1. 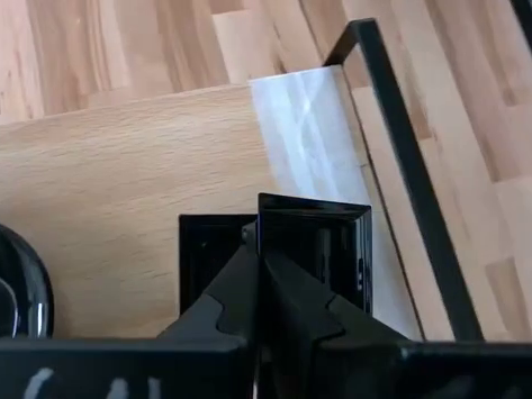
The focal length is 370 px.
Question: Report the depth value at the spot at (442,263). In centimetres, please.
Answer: 14.5

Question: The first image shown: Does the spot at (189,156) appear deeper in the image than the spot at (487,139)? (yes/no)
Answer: no

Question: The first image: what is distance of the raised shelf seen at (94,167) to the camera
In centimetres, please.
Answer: 15.7

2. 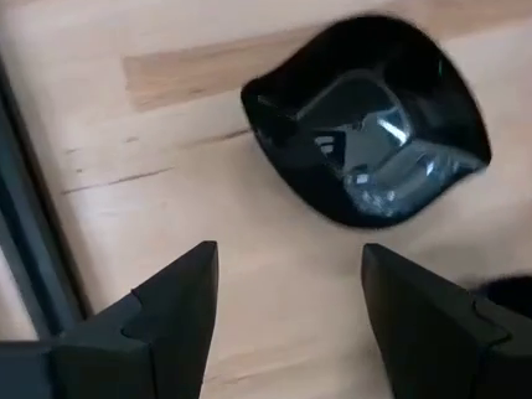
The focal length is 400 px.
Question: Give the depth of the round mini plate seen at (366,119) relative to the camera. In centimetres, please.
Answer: 19.2

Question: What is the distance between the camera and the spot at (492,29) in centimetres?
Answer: 18.8

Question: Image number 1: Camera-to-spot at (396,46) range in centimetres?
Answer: 38.0

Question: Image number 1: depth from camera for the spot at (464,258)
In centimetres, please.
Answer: 35.0

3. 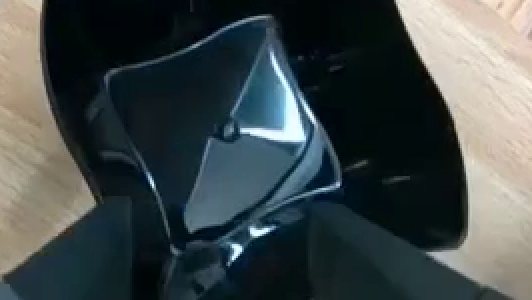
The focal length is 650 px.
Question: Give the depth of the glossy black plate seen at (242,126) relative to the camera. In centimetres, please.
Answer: 16.9

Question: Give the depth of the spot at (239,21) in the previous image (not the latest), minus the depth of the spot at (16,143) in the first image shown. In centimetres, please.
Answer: 2.6

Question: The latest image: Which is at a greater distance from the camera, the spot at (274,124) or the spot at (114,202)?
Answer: spot at (274,124)

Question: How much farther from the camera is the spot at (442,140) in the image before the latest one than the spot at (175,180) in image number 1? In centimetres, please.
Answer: 2.6

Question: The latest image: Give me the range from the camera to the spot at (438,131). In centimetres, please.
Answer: 17.2

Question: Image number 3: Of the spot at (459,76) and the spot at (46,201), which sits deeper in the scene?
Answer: spot at (459,76)

